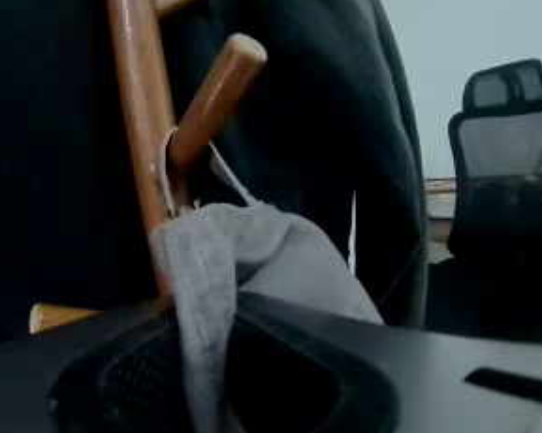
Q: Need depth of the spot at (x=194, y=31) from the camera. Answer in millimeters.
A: 179 millimeters
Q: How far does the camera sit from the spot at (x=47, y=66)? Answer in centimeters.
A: 10.3 centimeters
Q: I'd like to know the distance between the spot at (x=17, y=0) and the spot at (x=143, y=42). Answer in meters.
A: 0.077 meters
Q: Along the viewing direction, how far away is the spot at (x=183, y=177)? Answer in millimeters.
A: 152 millimeters
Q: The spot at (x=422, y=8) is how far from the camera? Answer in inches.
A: 48.6 inches
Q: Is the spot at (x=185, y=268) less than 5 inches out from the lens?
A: yes
